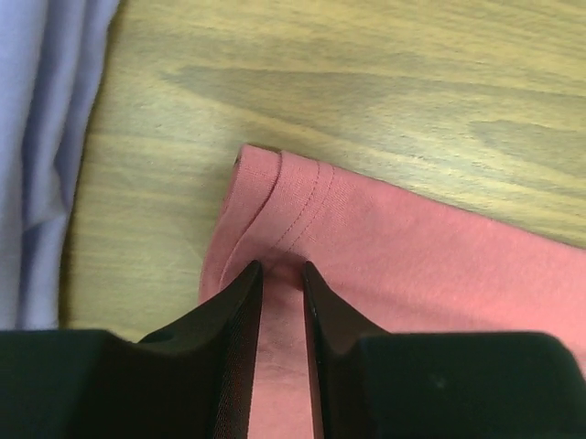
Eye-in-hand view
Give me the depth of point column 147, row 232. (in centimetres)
14.4
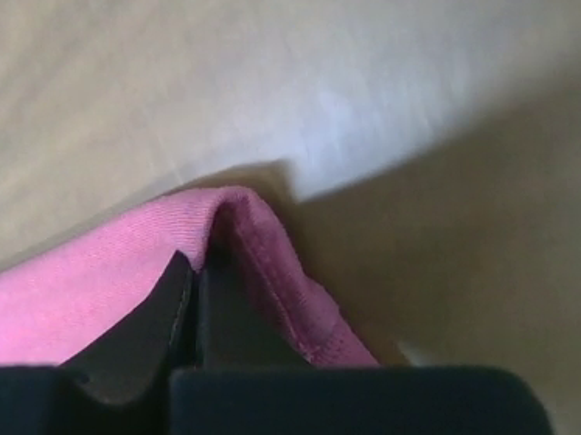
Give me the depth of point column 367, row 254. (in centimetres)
13.3
